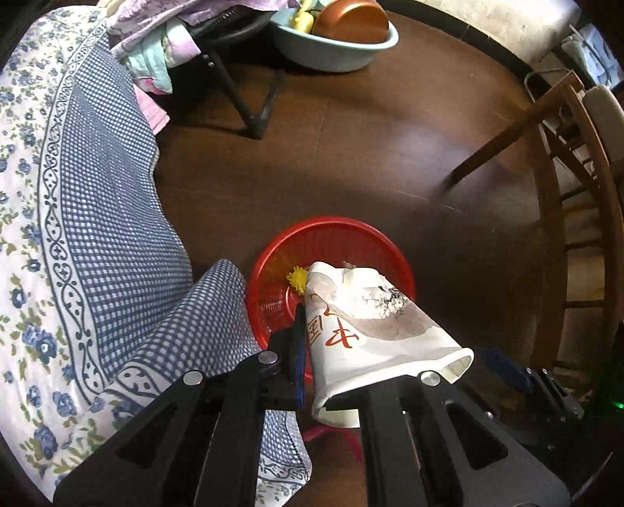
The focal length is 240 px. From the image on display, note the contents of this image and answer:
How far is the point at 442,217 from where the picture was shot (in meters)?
0.51

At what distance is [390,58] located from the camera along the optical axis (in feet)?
1.97

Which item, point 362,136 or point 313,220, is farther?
point 362,136

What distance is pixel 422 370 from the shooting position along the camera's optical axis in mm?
72

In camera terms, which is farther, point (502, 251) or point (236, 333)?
point (502, 251)

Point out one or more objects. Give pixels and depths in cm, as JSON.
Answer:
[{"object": "crushed white paper cup", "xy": [371, 335], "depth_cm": 9.4}]

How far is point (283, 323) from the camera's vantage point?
0.38 metres

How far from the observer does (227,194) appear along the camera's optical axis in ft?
1.57

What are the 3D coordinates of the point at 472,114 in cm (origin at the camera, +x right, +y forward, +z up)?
(55.1, 58.9, 46.7)

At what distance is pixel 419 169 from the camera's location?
20.68 inches

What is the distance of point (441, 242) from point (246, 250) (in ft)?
1.42

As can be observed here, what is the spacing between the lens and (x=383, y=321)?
0.11m

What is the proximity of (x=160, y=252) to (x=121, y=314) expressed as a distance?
11.8 cm

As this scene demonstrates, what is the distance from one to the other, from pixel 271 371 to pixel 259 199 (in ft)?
1.45

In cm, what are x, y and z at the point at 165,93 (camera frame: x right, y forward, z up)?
(-24.7, 28.2, 26.4)

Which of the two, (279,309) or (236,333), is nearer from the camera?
(236,333)

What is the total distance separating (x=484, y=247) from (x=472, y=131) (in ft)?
1.26

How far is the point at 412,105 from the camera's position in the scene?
563mm
